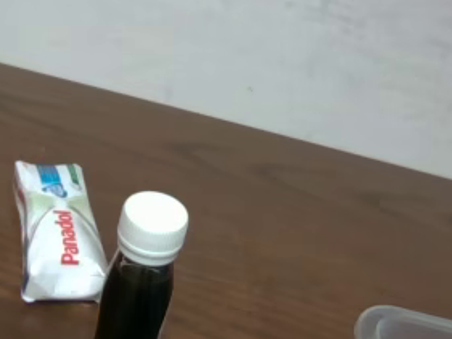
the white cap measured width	0.028 meters
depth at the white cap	0.223 meters
